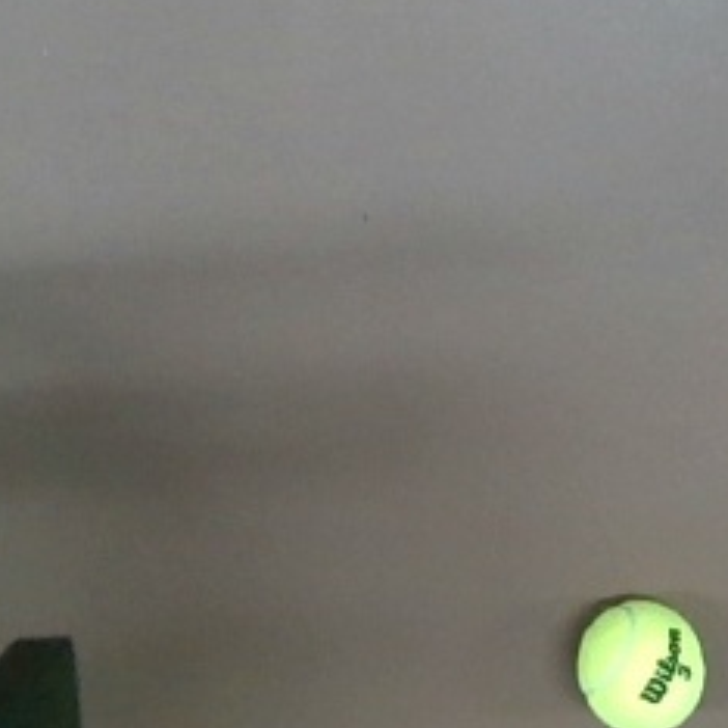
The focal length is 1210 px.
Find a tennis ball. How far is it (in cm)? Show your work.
Position in the image: (642, 664)
Endpoints: (577, 668), (704, 668)
Apparent size = 704 - 577 = 127 px
Actual size ≈ 6.7 cm
Distance = focal length · actual size / apparent size = 1210 · 6.7 / 127 = 63.8 cm
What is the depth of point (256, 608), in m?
0.68
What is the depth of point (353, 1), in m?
0.64
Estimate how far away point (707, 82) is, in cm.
63.5
